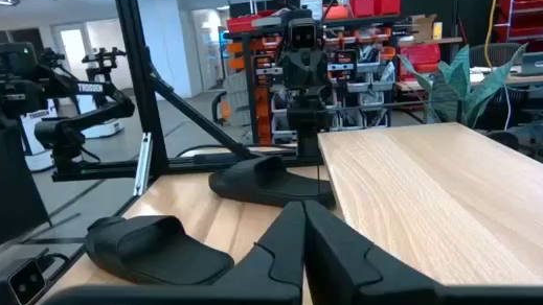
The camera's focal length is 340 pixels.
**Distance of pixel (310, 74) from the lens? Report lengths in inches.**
23.1 inches

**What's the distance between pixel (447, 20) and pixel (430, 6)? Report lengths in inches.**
11.1 inches

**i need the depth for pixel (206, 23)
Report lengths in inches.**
189.6 inches

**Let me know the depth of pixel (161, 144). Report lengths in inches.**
31.2 inches

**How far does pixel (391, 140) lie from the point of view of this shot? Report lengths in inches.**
16.4 inches

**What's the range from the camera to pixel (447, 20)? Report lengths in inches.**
173.5 inches

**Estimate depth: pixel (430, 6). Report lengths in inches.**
173.5 inches

